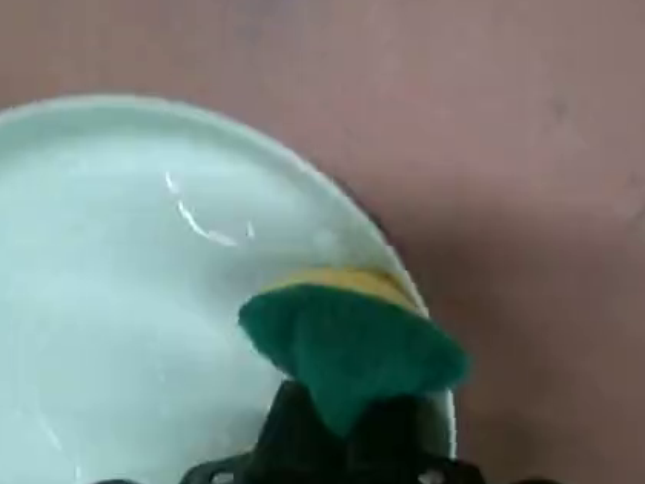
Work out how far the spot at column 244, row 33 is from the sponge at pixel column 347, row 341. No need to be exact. Roughly 9 cm in a straight line.
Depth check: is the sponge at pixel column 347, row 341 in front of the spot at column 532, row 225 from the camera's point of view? Yep.
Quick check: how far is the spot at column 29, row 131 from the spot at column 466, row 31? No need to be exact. I'd say 12 cm.
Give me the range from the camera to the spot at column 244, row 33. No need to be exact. The depth is 17 cm.
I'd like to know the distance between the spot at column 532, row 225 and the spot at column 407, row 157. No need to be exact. Around 4 cm, point to point.
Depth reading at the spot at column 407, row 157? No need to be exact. It's about 16 cm away.
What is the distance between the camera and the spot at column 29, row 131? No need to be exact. I'd estimate 17 cm.
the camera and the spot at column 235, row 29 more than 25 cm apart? Nope.
